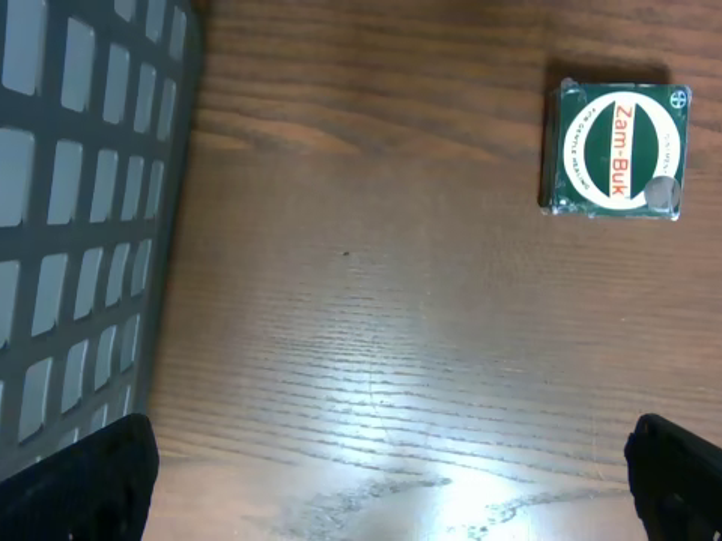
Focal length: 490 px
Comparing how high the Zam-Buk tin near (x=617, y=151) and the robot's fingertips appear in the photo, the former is higher.
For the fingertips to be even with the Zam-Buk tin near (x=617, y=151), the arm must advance 165mm.
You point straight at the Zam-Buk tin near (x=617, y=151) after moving 111mm right and 22mm up.
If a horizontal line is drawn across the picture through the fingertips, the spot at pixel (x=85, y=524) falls below it.
